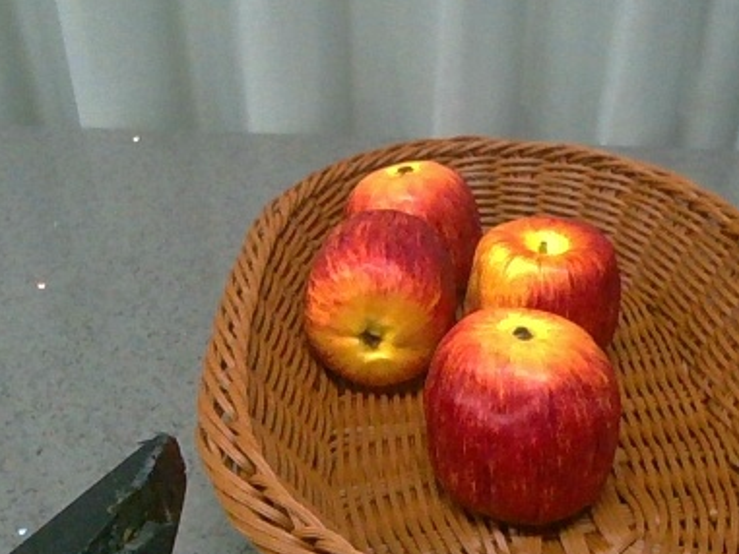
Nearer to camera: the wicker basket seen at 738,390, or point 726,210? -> The wicker basket seen at 738,390
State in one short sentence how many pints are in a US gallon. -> There are eight pints in a US gallon.
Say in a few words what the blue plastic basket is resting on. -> Gray speckled surface; basket is brown wicker
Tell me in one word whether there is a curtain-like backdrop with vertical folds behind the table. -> Yes
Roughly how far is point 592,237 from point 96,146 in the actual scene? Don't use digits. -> Forty-seven centimetres
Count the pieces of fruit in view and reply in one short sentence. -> There are four pieces of fruit.
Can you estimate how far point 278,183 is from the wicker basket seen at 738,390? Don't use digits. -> Thirty-seven centimetres
